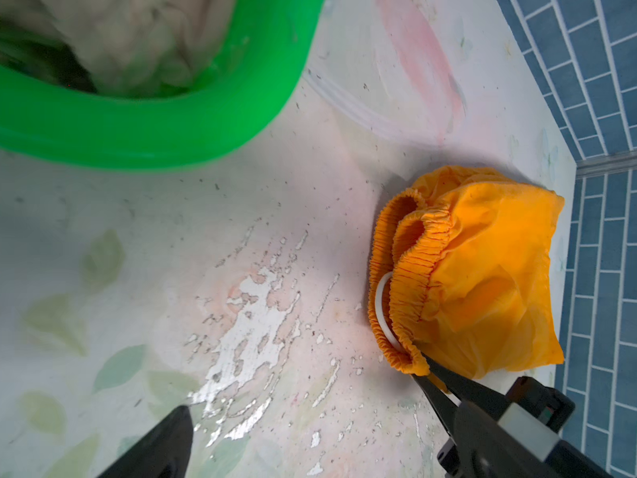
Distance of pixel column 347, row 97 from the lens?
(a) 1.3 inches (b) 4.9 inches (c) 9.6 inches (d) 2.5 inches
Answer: (c)
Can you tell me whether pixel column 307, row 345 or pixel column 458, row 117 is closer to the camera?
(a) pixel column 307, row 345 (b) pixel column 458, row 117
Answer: (a)
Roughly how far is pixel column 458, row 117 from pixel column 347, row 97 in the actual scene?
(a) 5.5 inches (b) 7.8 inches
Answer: (b)
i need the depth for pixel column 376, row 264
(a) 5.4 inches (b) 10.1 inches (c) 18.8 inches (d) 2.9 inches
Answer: (b)
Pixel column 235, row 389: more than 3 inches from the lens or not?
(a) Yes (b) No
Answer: (a)
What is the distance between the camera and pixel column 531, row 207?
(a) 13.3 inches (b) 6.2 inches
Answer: (a)
